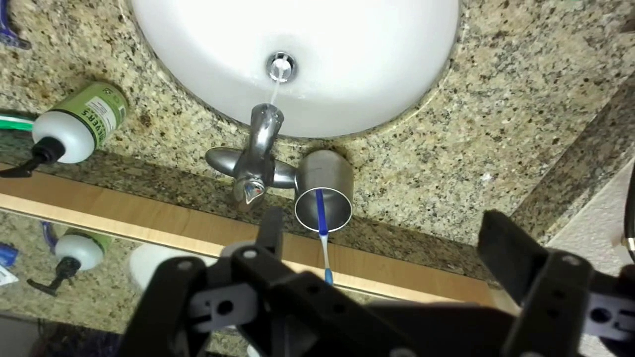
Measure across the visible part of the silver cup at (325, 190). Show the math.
True size ~ 8.1 cm
Edge pixels: (295, 190), (352, 191)
Size in the image = sqrt((352 - 295)**2 + (191 - 190)**2) = 57 px
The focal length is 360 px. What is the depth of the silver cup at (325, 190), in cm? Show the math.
Distance from the camera = focal length * true size / size in the image = 360 * 8.1 / 57 = 51.2 cm
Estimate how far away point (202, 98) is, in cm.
53.7
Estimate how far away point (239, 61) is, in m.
0.521
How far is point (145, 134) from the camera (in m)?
0.565
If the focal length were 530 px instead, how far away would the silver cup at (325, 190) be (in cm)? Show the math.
Distance from the camera = focal length * true size / size in the image = 530 * 8.1 / 57 = 75.3 cm
